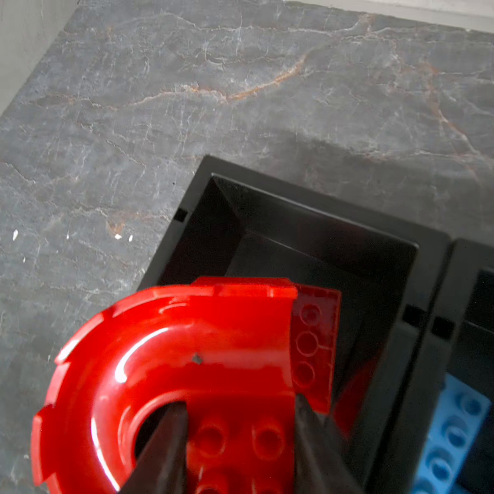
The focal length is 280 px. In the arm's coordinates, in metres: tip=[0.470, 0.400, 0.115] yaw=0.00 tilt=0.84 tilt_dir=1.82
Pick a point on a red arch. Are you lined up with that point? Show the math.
Red arch: pixel (187, 342)
Going straight down, the gripper lands at: (237, 403)
Offset right in the image ≈ -0.011 m
Offset up in the image ≈ 0.018 m
Image right, in the arm's axes = (cos(yaw), sin(yaw)) = (cos(0.00), sin(0.00)) = (1.000, 0.000)
Image up, in the arm's axes = (-sin(yaw), cos(yaw)) = (0.000, 1.000)
Move = offset right · image right + offset up · image up = -0.011 · (1.000, 0.000) + 0.018 · (0.000, 1.000) = (-0.011, 0.018) m
Target = tip + move = (0.470, 0.400) + (-0.011, 0.018) = (0.459, 0.418) m
Distance to move = √((-0.011)² + 0.018²) = 0.021 m
Lined up (within 0.02 m)? 0.021 ≥ 0.02, so no
